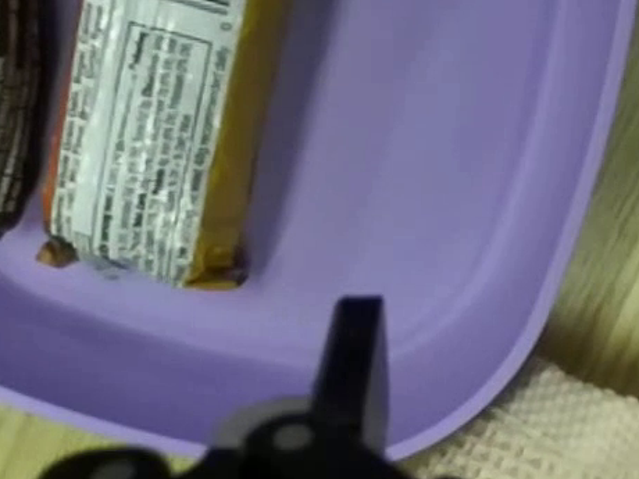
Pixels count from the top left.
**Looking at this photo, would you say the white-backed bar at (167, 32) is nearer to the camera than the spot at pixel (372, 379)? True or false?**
False

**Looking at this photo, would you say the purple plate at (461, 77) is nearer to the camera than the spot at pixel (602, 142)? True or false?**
False

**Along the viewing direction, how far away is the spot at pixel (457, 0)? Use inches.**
9.2 inches

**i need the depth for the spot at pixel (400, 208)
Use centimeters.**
24.8 centimeters

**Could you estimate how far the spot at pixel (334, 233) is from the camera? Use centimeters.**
25.3 centimeters

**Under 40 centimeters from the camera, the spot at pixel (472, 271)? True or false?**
True

